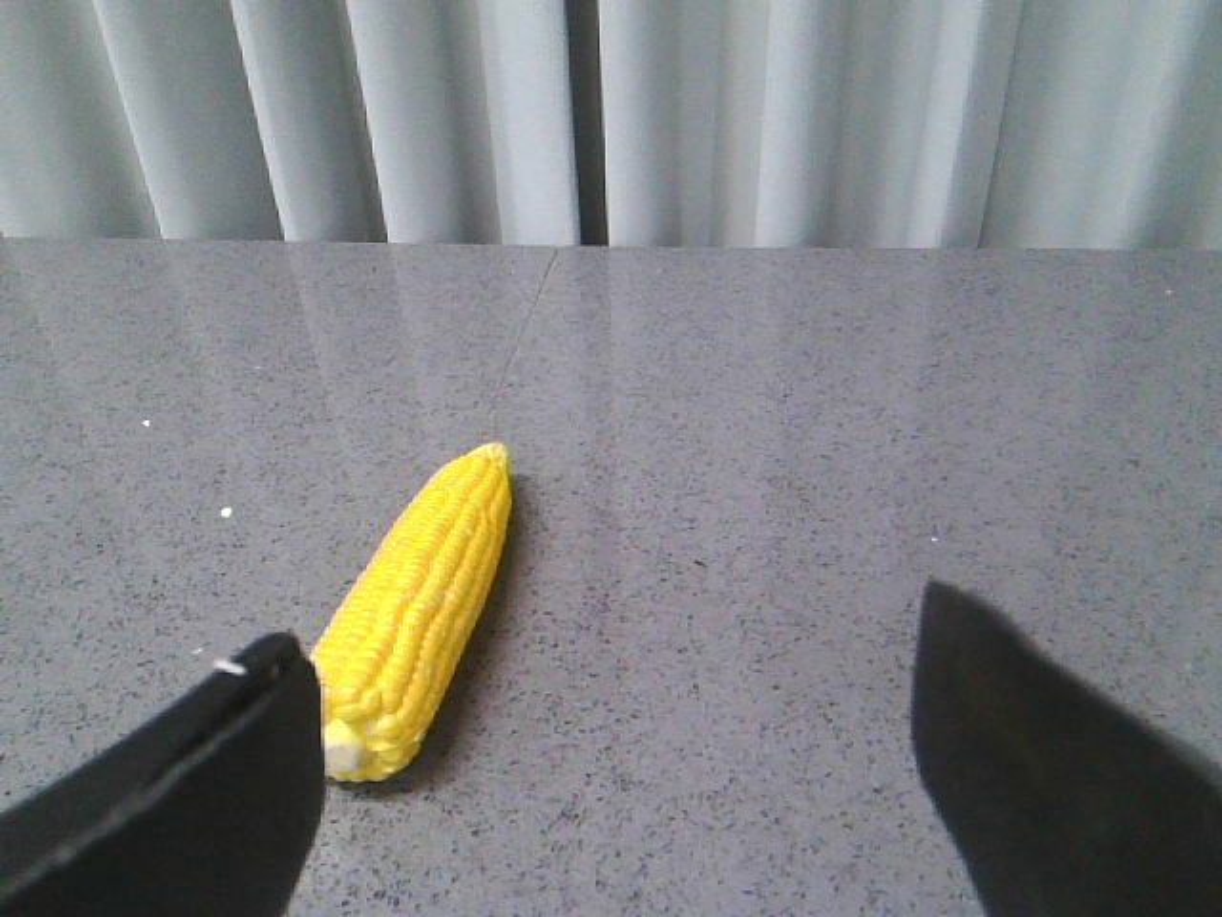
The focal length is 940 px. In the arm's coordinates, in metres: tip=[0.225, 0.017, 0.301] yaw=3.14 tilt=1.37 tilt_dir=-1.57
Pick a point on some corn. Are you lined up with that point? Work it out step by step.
Corn: pixel (421, 612)
Going straight down, the gripper lands: below the image
Offset right in the image ≈ -0.078 m
Offset up in the image ≈ 0.168 m
Image right, in the arm's axes = (cos(yaw), sin(yaw)) = (cos(3.14), sin(3.14)) = (-1.000, 0.002)
Image up, in the arm's axes = (-sin(yaw), cos(yaw)) = (-0.002, -1.000)
Move = offset right × image right + offset up × image up = -0.078 × (-1.000, 0.002) + 0.168 × (-0.002, -1.000) = (0.078, -0.168) m
Target = tip + move = (0.225, 0.017) + (0.078, -0.168) = (0.303, -0.151) m
Length of the move = √(0.078² + (-0.168)²) = 0.185 m
Lined up (within 0.02 m)? 0.185 ≥ 0.02, so no
